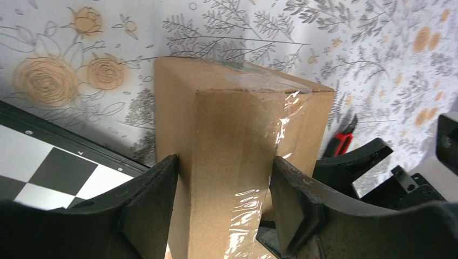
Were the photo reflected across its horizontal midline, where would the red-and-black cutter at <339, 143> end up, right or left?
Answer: right
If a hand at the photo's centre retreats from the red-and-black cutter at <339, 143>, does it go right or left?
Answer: left
